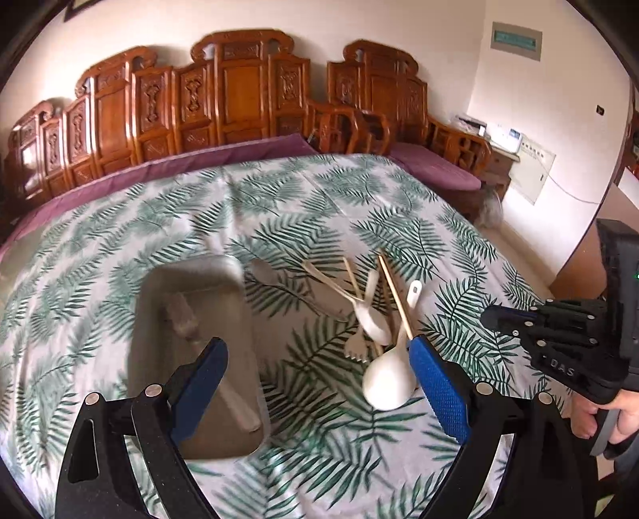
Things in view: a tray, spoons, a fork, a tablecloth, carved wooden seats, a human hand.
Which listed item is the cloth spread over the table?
Tablecloth
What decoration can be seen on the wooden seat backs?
The wooden backs have carved ornamental designs set into their panels.
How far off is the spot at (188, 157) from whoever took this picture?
It's roughly 887 mm from the lens.
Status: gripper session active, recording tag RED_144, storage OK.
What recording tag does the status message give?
RED_144
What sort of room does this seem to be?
It looks like an indoor sitting or dining area with carved wooden seating around a covered table.
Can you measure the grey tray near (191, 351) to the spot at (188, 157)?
987 mm or so.
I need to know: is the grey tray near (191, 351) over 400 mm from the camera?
no
